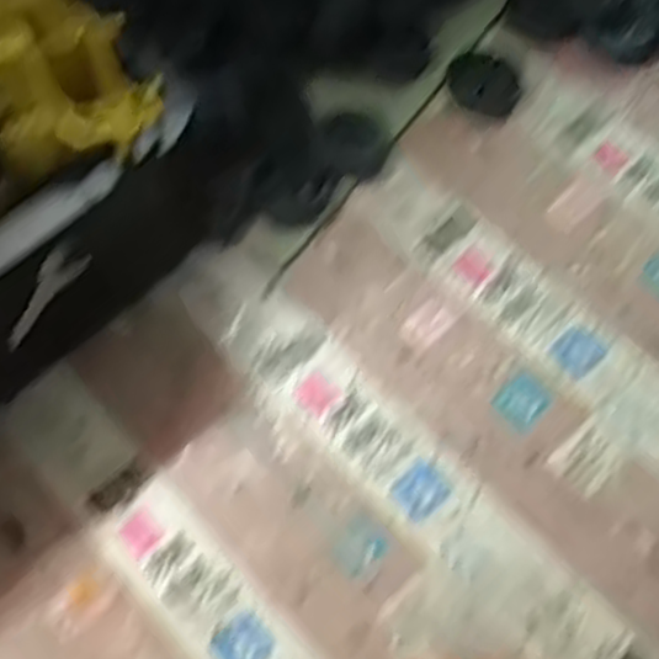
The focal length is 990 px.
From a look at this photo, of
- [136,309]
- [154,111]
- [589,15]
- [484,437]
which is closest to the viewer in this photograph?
[154,111]

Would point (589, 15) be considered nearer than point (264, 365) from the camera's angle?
No

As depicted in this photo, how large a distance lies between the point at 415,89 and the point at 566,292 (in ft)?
0.458

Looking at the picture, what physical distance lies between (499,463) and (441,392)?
40mm

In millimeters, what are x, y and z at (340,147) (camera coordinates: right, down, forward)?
(5, -88, 483)

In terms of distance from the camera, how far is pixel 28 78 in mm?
349

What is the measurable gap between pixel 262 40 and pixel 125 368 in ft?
0.567

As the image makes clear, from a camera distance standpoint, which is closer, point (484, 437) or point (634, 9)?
point (484, 437)

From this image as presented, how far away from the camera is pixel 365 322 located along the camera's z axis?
1.463 ft

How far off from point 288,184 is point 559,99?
5.79 inches

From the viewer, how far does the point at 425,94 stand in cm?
50.7

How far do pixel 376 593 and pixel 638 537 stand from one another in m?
0.108

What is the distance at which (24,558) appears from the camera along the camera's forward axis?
39.9 centimetres

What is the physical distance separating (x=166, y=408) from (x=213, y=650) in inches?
4.23

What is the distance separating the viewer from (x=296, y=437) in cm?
41.8

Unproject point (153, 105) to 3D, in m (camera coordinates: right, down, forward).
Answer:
(-0.065, -0.082, 0.369)

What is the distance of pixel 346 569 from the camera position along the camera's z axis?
38.8cm

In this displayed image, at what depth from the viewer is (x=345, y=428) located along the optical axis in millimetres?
419

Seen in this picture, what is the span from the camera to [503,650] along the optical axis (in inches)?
14.55

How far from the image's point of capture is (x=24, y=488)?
0.413 meters

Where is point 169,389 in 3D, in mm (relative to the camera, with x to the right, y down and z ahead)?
(-70, 27, 433)

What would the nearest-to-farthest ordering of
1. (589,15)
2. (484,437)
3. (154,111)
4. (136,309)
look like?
(154,111), (484,437), (136,309), (589,15)

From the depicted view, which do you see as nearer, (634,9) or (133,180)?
(133,180)
